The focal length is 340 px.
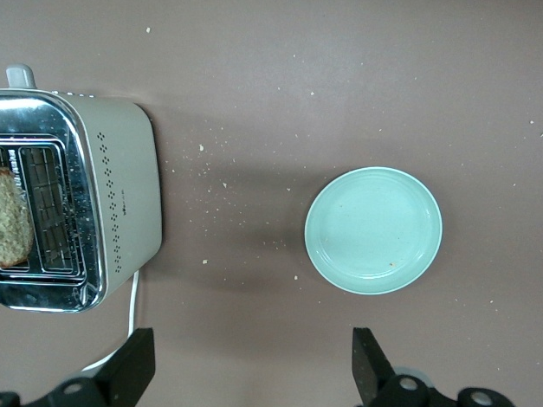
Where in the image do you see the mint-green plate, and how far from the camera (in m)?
(374, 229), 0.507 m

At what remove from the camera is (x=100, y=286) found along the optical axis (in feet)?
1.244

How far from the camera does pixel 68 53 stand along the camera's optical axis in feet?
1.614

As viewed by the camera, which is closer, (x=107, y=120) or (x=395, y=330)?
(x=107, y=120)

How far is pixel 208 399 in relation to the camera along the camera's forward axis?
0.626m

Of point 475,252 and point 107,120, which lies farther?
point 475,252

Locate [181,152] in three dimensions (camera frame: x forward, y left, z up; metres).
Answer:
(0.512, 0.137, 0.077)

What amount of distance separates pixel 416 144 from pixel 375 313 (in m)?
0.278

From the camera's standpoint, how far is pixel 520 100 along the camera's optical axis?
44.8 centimetres

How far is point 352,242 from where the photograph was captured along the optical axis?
515 mm

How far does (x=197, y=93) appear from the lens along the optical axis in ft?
1.603

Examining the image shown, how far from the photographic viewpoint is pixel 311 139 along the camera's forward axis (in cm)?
48.9

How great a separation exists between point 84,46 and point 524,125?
0.631 m

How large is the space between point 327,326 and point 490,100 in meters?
0.419

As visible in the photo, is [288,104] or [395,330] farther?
[395,330]

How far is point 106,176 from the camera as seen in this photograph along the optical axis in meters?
0.372

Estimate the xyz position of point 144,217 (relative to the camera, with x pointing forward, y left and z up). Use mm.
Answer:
(465, 176, -20)

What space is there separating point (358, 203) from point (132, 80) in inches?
14.85
